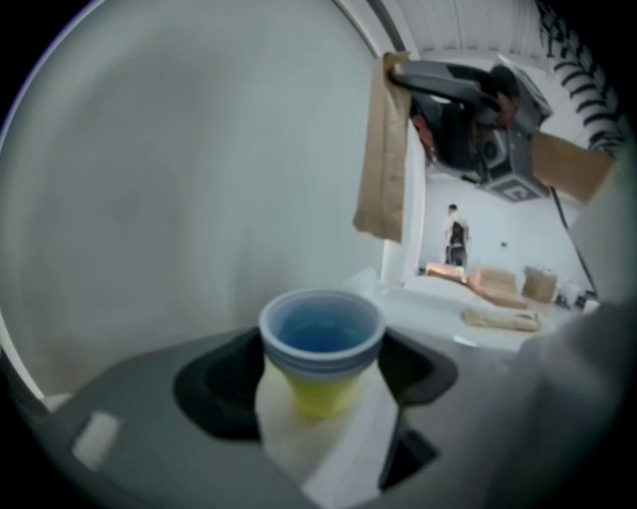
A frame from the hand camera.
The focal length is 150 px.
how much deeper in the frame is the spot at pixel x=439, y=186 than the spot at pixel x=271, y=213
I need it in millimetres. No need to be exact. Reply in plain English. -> The range offset of the spot at pixel x=439, y=186 beyond the spot at pixel x=271, y=213 is 2861 millimetres.
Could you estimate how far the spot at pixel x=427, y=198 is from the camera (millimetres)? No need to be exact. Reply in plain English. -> From where the picture was taken, the spot at pixel x=427, y=198 is about 3405 millimetres away.
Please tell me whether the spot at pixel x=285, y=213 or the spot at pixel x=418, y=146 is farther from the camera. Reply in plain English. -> Of the spot at pixel x=285, y=213 and the spot at pixel x=418, y=146, the more distant from the viewpoint is the spot at pixel x=418, y=146.
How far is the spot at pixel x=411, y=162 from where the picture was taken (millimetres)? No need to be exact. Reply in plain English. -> Seen from the camera, the spot at pixel x=411, y=162 lies at a depth of 932 millimetres.
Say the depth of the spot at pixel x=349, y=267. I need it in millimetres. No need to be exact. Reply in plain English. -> From where the picture was taken, the spot at pixel x=349, y=267 is about 728 millimetres away.
